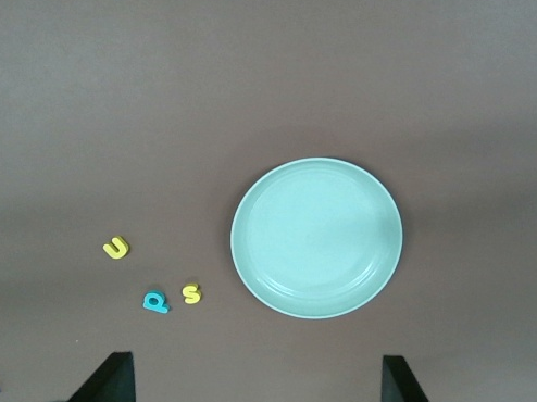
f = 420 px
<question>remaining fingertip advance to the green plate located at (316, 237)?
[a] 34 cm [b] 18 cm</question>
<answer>a</answer>
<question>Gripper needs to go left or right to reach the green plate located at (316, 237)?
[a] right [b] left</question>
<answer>a</answer>
